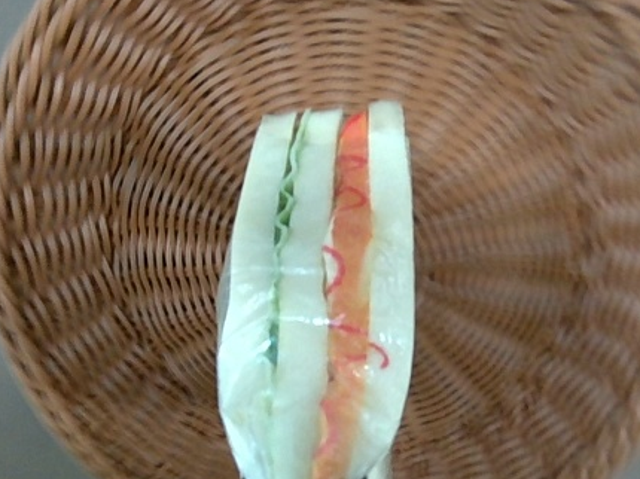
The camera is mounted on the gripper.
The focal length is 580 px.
Between the sandwich seen at (314, 356) and the whole basket seen at (100, 222), which is nearer the lens?
The sandwich.
distance the whole basket seen at (100, 222) and the sandwich seen at (314, 356)
17.4 cm.
Work out how far the point at (183, 182) is from the camera's viewpoint.
26.5 cm.
Which of the point at (499, 302) or the point at (320, 381) is the shorter distance from the camera?
The point at (320, 381).
